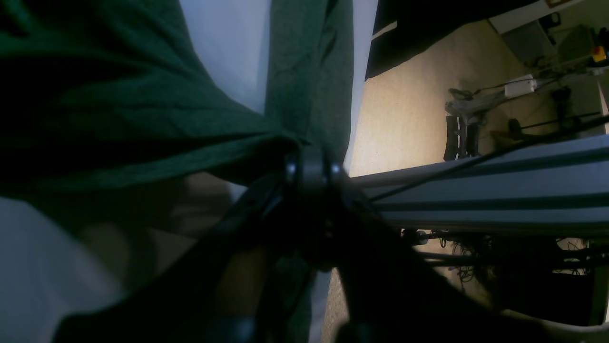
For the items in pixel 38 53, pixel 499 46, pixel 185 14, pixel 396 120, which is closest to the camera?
pixel 38 53

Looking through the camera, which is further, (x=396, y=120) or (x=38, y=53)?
(x=396, y=120)

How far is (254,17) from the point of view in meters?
0.196

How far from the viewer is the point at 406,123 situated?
171.1 cm

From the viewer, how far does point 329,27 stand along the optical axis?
0.231 metres

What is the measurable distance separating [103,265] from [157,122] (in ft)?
0.265

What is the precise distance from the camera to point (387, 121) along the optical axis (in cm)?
160.3

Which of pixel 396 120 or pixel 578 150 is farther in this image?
pixel 396 120

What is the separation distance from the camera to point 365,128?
148.3 centimetres

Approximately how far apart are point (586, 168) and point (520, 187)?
0.128 feet

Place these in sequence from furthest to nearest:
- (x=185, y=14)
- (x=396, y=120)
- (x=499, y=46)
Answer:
(x=499, y=46)
(x=396, y=120)
(x=185, y=14)

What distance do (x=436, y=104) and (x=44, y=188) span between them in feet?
7.200

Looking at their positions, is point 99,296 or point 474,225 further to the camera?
point 474,225

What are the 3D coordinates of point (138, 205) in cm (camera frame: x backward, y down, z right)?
(-14.4, 1.8, -9.6)

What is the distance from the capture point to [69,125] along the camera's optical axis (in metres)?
0.114

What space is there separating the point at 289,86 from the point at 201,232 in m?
0.122

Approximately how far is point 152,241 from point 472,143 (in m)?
2.419

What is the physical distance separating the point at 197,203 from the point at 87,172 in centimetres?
5.8

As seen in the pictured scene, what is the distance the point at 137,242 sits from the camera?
14.3 centimetres

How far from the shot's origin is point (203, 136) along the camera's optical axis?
12.9 cm

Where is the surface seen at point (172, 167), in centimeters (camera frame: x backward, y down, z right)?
(-12.6, -0.3, -6.7)

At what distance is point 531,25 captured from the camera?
283.2cm

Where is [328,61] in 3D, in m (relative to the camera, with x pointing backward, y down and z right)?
(-0.228, -0.100, 0.016)
